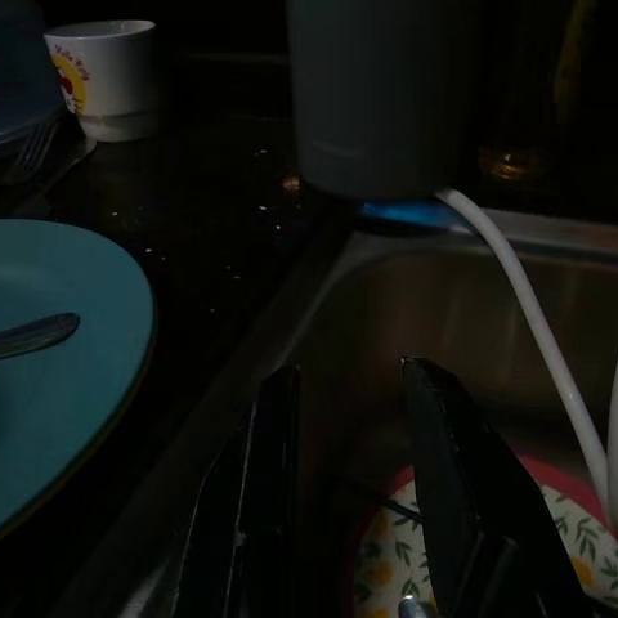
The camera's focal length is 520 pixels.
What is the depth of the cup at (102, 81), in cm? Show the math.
Real size ≈ 7.4 cm
Edges: (59, 84), (153, 78)
Size in the image = sqrt((153 - 59)^2 + (84 - 78)^2) = 94 px
Depth = focal length * real size / size in the image = 520 * 7.4 / 94 = 40.9 cm
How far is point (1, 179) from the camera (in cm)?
37.8
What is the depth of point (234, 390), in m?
0.23
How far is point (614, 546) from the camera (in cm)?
33.6
